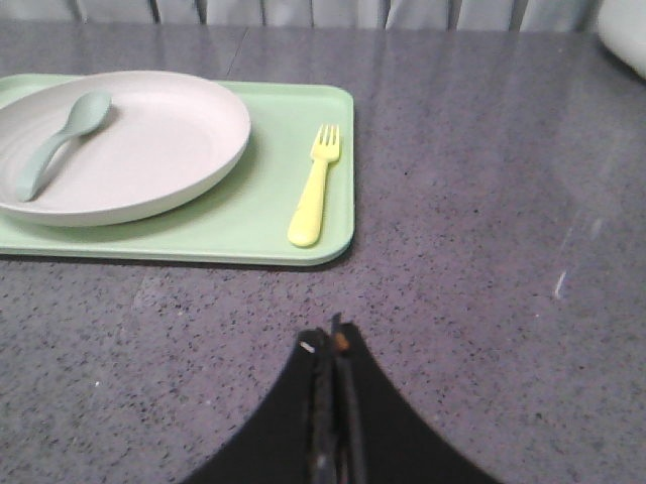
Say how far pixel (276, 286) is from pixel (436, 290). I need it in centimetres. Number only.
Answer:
10.3
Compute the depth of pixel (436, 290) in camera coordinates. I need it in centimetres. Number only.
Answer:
31.9
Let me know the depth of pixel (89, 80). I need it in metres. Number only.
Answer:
0.487
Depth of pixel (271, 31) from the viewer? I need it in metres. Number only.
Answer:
0.686
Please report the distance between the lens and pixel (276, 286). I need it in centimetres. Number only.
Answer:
32.0
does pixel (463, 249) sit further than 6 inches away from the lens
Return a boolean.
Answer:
True
